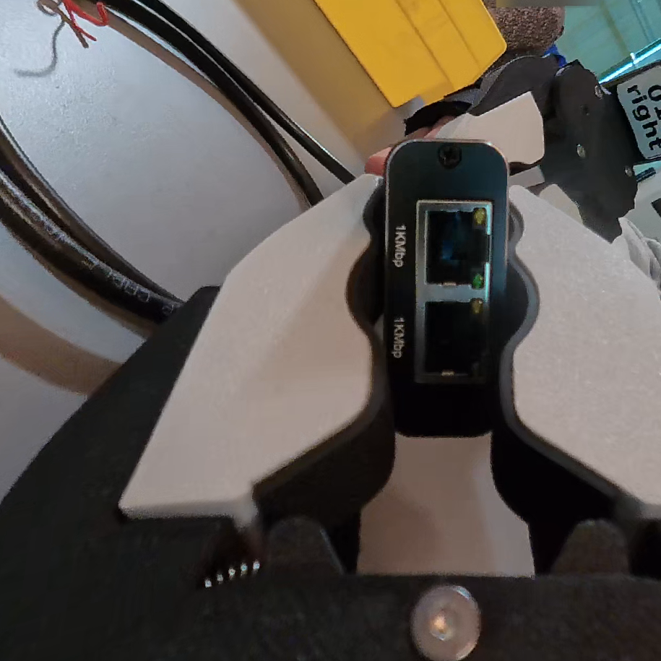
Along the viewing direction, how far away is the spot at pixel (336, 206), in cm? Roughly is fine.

Roughly 11 cm from the viewpoint.

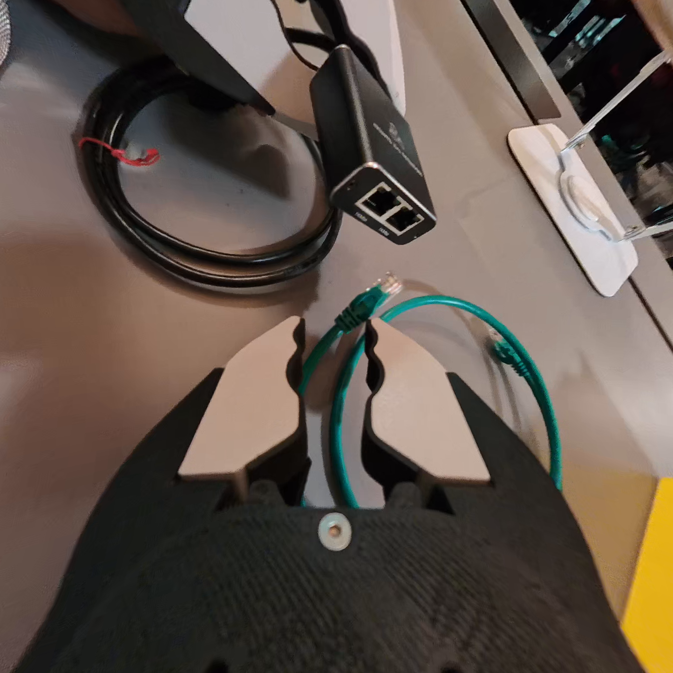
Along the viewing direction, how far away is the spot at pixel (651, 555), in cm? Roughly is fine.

Roughly 22 cm from the viewpoint.

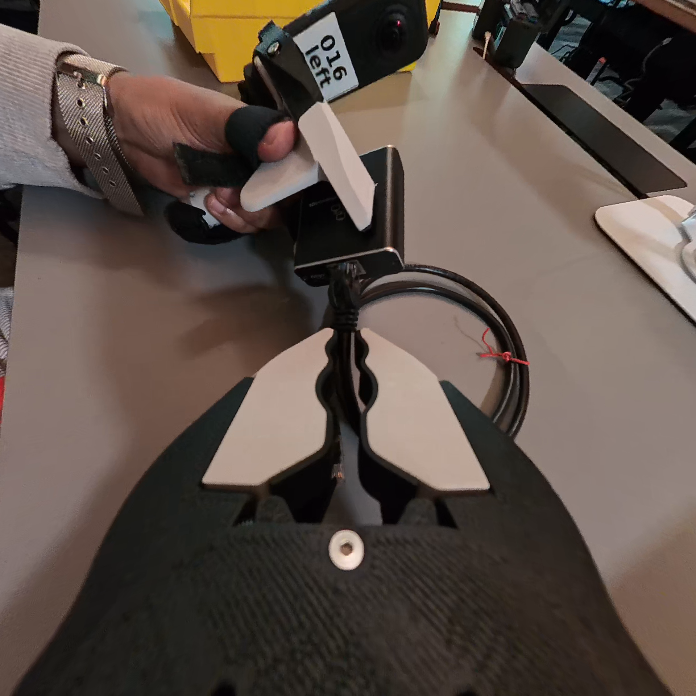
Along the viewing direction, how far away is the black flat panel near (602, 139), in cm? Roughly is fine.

Roughly 40 cm from the viewpoint.

